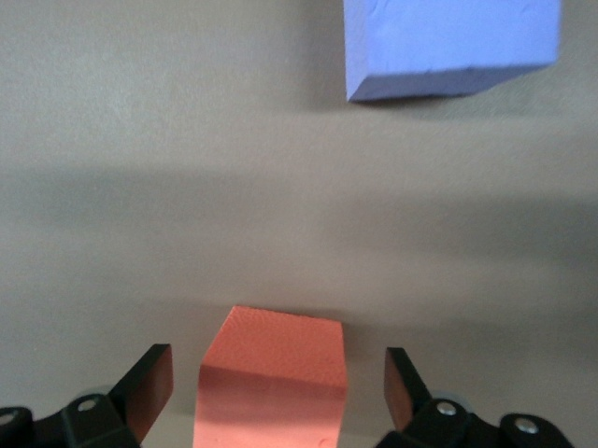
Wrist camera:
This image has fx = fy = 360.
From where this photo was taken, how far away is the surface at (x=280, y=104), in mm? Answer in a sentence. Relative to the camera, the surface at (x=280, y=104) sits at a depth of 176 mm.
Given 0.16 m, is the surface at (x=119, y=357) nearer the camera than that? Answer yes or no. no
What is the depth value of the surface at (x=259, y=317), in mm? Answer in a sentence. From where the picture was taken, the surface at (x=259, y=317) is about 188 mm away.
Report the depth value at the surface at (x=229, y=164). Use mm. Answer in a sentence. The surface at (x=229, y=164) is at a depth of 184 mm.
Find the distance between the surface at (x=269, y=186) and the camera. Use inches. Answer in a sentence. Seen from the camera, the surface at (x=269, y=186) lies at a depth of 7.3 in.
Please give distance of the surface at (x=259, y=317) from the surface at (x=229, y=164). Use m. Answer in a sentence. Measured in 3D, the distance from the surface at (x=259, y=317) to the surface at (x=229, y=164) is 0.080 m.
